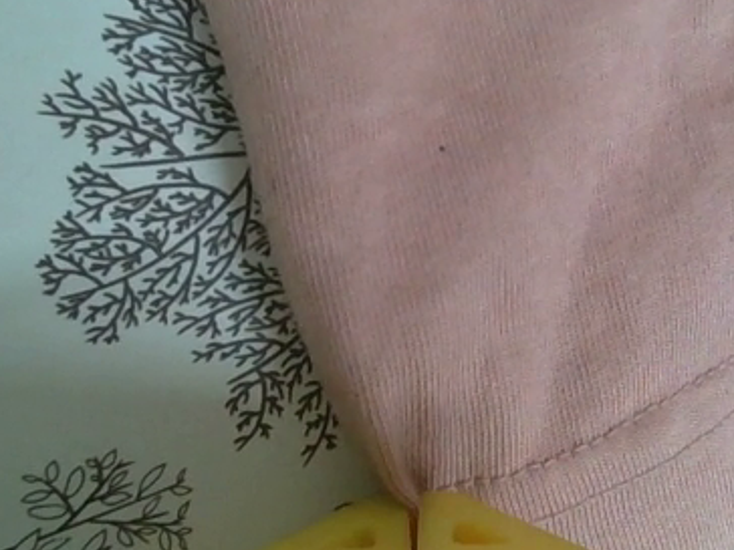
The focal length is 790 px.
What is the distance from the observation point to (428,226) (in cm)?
9.4

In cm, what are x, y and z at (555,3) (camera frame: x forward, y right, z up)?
(9.9, 2.4, 3.5)

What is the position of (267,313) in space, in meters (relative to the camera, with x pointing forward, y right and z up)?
(0.091, -0.011, -0.004)

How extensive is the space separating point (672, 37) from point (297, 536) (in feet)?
0.271

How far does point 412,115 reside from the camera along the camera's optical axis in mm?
93

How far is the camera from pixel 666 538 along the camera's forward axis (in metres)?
0.107

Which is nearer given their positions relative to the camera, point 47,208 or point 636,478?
point 47,208

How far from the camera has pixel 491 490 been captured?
98mm

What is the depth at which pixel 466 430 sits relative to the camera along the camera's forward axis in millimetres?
95

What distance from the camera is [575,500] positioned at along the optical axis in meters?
0.101

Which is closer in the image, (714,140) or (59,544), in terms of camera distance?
(59,544)

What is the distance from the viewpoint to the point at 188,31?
0.086 meters

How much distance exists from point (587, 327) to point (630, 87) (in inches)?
1.30

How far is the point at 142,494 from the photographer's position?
87mm

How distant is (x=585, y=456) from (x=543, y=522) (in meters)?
0.010

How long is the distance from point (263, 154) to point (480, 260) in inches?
1.16

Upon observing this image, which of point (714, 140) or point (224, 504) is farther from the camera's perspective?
point (714, 140)

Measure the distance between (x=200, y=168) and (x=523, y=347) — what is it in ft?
0.147

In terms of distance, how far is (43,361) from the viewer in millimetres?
83

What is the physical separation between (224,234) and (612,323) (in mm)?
52

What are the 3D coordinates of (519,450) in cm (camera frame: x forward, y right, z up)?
(9.8, 1.9, -2.2)
